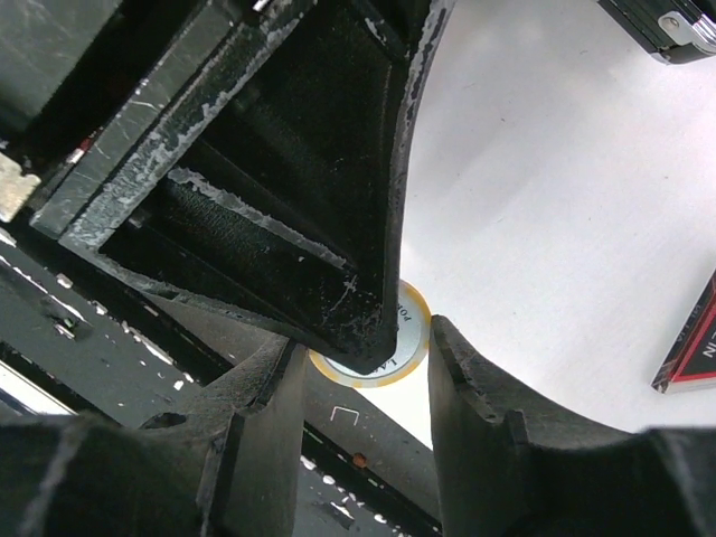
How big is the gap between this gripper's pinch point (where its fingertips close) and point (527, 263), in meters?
0.099

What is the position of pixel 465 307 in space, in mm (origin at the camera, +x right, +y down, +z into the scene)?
(49, 18, 218)

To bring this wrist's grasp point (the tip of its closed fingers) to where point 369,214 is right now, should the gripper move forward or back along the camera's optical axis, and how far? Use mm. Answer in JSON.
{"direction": "back", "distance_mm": 49}

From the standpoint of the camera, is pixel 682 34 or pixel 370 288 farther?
pixel 682 34

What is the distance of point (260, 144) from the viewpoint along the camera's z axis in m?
0.089

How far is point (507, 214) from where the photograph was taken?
8.23 inches

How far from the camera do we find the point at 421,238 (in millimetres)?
211

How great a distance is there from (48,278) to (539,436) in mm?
213

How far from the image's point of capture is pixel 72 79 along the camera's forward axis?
67 mm

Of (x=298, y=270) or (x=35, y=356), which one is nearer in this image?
(x=298, y=270)

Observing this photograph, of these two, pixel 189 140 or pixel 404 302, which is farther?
pixel 404 302

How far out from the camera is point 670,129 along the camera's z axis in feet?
0.666

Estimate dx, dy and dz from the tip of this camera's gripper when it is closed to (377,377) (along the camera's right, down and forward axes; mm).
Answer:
(2, 17, 2)

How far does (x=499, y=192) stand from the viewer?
20.7cm

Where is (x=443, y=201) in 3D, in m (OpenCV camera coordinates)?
(0.037, -0.029, 0.207)

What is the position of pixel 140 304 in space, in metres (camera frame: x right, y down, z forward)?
(-0.099, 0.016, 0.222)

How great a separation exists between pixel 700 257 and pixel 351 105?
0.206 meters

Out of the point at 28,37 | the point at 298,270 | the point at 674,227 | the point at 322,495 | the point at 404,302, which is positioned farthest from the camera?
the point at 322,495

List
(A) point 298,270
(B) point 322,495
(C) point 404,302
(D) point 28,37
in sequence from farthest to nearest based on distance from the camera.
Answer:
(B) point 322,495, (C) point 404,302, (A) point 298,270, (D) point 28,37

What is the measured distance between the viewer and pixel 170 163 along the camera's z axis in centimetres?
7.5

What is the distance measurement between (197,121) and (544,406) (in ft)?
0.234

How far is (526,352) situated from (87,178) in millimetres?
199

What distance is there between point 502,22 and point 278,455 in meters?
0.185

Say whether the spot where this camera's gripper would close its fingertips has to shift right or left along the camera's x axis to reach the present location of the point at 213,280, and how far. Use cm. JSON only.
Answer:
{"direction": "left", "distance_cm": 3.4}

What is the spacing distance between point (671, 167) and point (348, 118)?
18.4cm

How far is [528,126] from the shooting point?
20.1cm

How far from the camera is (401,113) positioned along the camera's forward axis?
86mm
